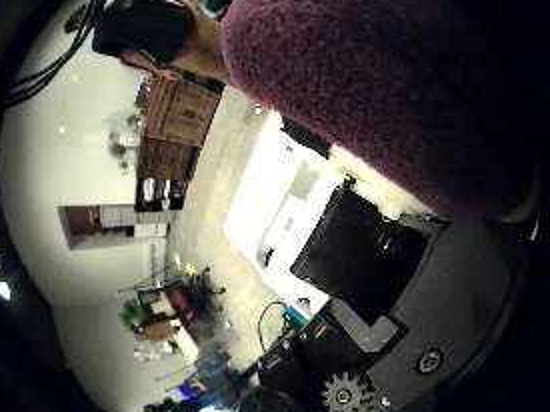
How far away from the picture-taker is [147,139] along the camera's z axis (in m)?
1.30

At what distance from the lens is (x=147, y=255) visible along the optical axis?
250.3 cm

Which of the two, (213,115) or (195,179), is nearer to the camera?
(213,115)

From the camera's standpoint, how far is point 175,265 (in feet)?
8.94

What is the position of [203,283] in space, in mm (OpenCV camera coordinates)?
(-1104, 1244, 2101)

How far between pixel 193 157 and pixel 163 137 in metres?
0.55

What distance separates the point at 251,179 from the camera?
1.437ft

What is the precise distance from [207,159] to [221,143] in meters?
0.35

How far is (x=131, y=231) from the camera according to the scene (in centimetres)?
205.0

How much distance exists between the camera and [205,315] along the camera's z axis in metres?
2.22

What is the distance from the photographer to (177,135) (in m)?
1.51

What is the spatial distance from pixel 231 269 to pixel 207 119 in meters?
1.95

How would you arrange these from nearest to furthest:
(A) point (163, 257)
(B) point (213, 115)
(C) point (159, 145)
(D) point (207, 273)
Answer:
(C) point (159, 145)
(B) point (213, 115)
(D) point (207, 273)
(A) point (163, 257)

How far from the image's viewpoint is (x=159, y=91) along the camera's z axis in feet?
3.47

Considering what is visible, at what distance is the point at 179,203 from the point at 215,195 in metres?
1.03

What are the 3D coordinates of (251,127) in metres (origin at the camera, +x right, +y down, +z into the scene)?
(-0.236, -0.806, 1.408)

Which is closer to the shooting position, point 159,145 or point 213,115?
point 159,145

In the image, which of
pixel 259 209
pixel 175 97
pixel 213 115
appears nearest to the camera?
pixel 259 209

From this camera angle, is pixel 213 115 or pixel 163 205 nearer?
pixel 213 115

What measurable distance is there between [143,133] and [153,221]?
1.59 metres

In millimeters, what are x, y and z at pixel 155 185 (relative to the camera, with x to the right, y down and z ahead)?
(-1710, -272, 1757)

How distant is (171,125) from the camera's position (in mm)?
1387

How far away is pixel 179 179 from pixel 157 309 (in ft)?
6.74
